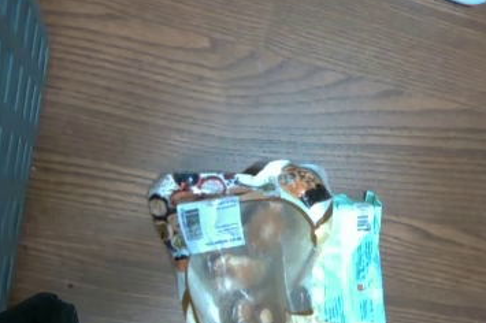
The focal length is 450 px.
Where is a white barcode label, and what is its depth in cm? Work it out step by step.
Position in the image: (208, 218)
Edge pixels: (181, 230), (239, 221)
Size in the image = sqrt((239 - 181)^2 + (230 - 221)^2) = 59 px
Real size ≈ 4.6 cm
Depth = focal length * real size / size in the image = 450 * 4.6 / 59 = 35.1 cm
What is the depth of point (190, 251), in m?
0.34
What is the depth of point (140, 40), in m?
0.37
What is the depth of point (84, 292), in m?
0.34
